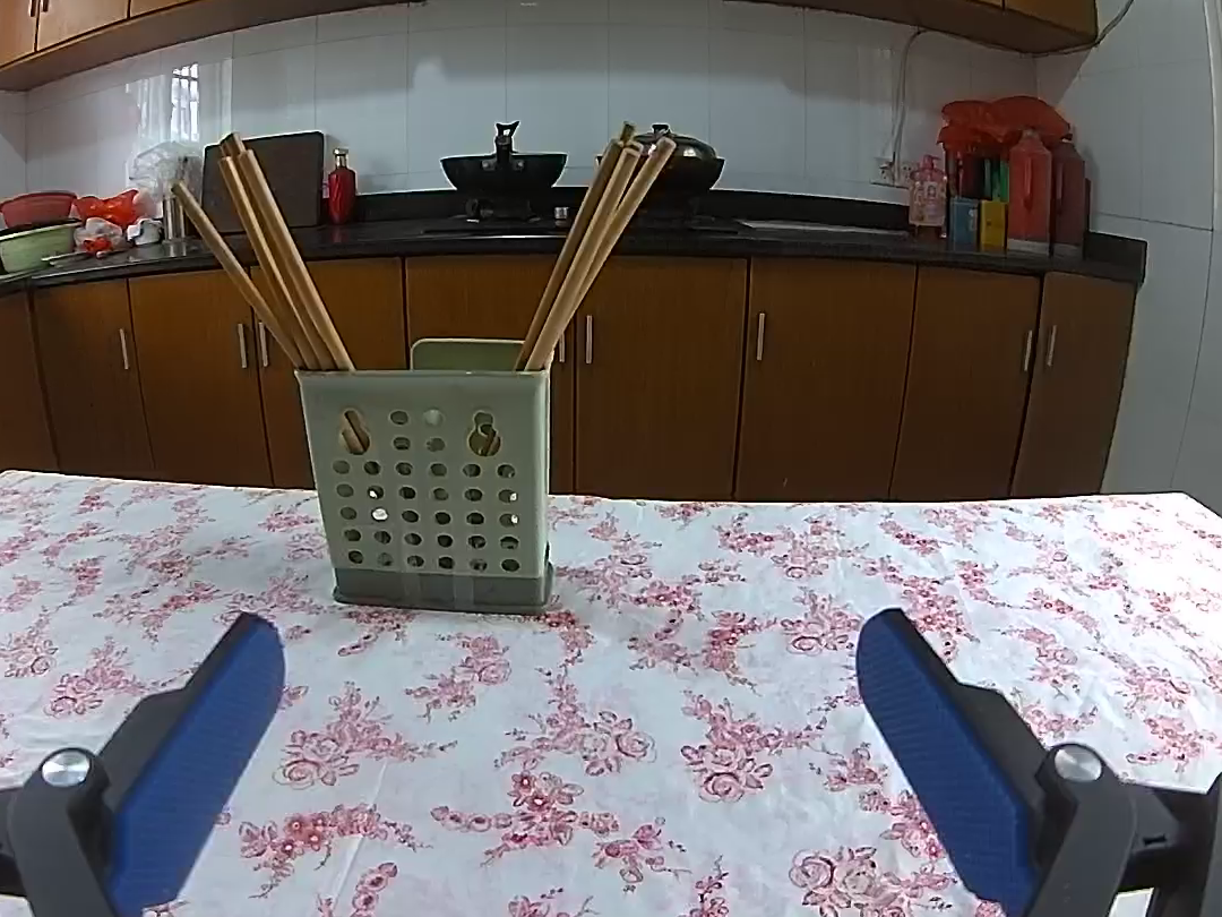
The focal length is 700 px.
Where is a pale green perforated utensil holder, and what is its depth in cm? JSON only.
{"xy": [442, 478], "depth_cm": 35.3}
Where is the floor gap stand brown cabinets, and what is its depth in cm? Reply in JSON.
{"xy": [802, 370], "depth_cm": 149.9}
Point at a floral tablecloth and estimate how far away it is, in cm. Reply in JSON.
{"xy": [667, 710], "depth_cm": 30.3}
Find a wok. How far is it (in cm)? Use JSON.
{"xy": [502, 172], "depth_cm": 152.3}
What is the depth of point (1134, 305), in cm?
141.0
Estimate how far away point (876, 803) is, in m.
0.237
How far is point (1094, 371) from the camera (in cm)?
146.8
